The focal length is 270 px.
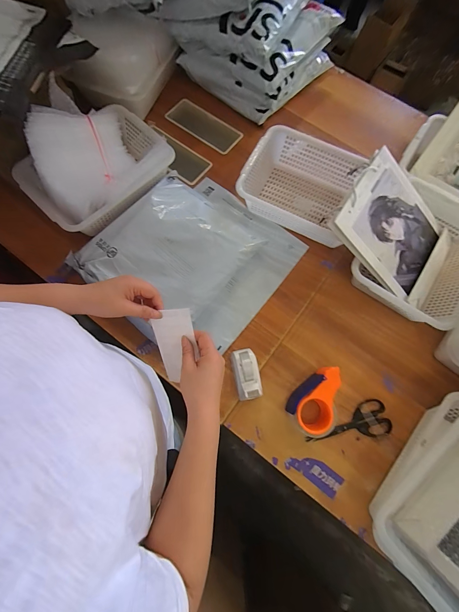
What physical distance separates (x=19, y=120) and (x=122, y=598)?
80.2cm

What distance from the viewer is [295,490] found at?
131.0cm

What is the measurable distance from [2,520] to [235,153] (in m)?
0.95

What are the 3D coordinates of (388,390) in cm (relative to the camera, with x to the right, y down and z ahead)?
(38.4, 20.5, 66.5)

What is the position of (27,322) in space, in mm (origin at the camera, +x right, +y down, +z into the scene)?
(-198, 16, 270)

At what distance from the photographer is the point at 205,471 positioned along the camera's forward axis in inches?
14.20

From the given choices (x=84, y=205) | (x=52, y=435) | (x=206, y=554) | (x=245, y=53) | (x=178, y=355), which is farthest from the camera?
(x=245, y=53)

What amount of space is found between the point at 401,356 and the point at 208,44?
39.68 inches

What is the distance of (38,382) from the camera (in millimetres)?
234

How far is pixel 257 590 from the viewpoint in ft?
3.96

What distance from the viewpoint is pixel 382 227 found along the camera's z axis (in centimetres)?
65.8

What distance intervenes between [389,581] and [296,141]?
70.95 inches

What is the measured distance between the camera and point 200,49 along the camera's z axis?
2.679 feet

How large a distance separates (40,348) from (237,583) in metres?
0.92

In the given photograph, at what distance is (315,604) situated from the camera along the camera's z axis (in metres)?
1.18

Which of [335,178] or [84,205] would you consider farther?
[335,178]

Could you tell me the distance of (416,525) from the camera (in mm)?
522

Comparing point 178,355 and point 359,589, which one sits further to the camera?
point 359,589

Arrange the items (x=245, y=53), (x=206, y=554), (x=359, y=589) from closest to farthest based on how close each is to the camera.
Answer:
(x=206, y=554) < (x=245, y=53) < (x=359, y=589)

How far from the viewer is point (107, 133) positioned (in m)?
0.67

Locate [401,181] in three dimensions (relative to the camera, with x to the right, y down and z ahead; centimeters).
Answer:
(42.3, -30.7, 67.6)

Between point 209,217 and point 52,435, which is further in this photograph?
point 209,217

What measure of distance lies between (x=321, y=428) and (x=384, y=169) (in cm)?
61.9
